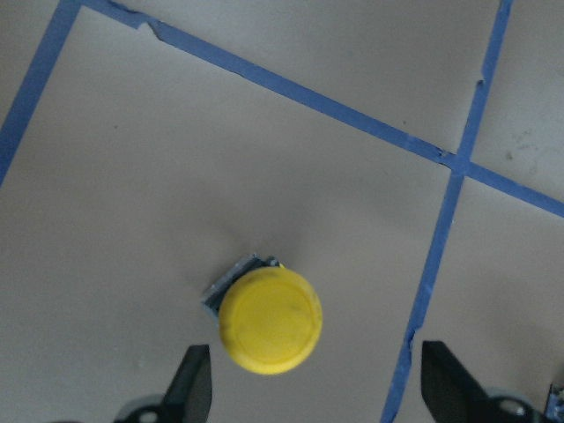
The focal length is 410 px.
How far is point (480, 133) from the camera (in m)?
0.271
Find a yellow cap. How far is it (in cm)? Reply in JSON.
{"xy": [270, 317], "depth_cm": 15.4}
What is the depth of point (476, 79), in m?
0.273
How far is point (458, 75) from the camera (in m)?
0.270
